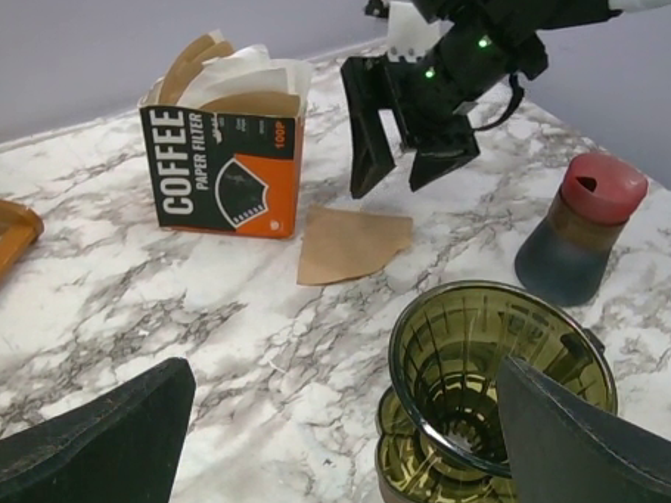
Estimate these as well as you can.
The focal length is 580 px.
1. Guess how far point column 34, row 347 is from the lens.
482 mm.
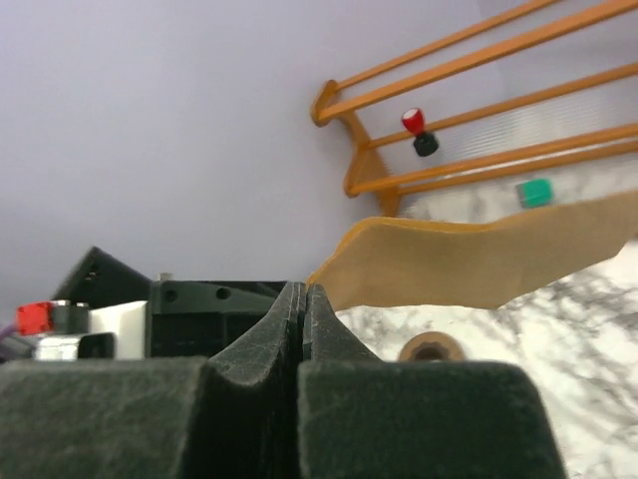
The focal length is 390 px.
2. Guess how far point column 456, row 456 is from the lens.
28 mm.
